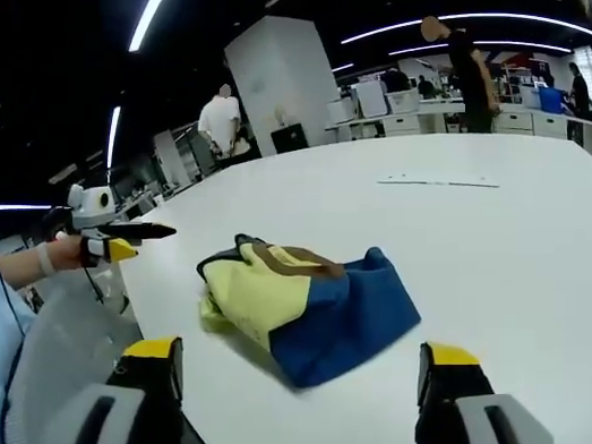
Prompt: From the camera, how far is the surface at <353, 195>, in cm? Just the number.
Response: 52.5

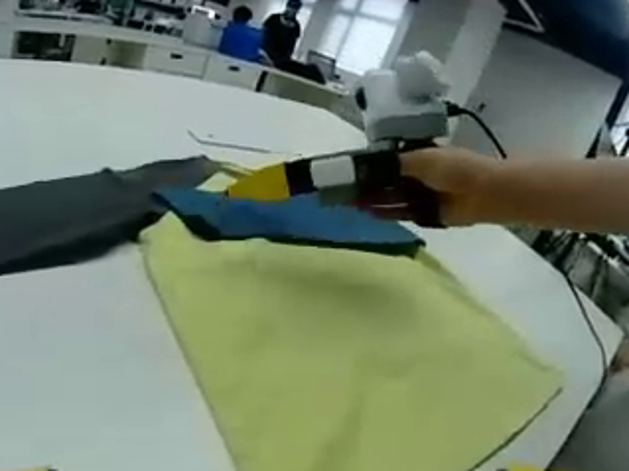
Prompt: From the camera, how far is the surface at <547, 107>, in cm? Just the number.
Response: 428.9

